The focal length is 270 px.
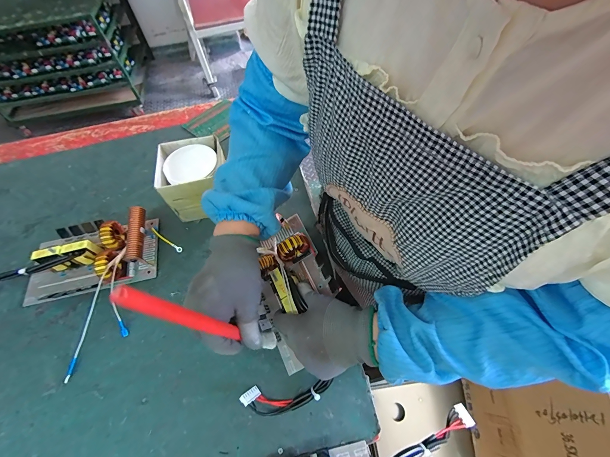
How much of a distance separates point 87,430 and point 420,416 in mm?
598

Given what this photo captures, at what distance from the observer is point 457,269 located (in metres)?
0.215

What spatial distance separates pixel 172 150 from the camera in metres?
0.508

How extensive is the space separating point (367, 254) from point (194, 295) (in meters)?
0.224

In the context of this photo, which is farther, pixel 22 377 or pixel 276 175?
pixel 22 377

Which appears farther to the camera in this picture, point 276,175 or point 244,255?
point 276,175

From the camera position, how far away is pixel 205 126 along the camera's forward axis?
696 millimetres

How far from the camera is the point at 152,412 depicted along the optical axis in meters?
0.396

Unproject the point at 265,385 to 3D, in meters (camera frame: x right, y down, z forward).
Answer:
(-0.057, 0.231, 0.402)

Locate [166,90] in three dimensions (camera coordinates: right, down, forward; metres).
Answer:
(-1.196, -1.196, 2.365)

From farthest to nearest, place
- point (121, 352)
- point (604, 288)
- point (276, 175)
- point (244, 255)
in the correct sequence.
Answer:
point (121, 352) > point (276, 175) > point (244, 255) > point (604, 288)

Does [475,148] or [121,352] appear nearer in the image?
[475,148]

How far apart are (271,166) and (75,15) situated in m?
2.553

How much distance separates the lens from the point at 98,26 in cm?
186.4

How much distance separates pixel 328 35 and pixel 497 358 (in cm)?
30.7

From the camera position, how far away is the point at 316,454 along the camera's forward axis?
35.1cm

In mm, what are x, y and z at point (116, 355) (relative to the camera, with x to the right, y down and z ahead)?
(-305, 205, 441)

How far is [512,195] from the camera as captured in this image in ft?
0.525

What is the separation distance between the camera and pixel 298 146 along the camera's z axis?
0.384 meters

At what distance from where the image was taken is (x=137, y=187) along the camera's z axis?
0.612 meters

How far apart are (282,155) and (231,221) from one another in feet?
0.361

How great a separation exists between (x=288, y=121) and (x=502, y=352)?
0.339 meters

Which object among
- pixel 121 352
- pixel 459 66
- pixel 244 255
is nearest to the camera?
pixel 459 66
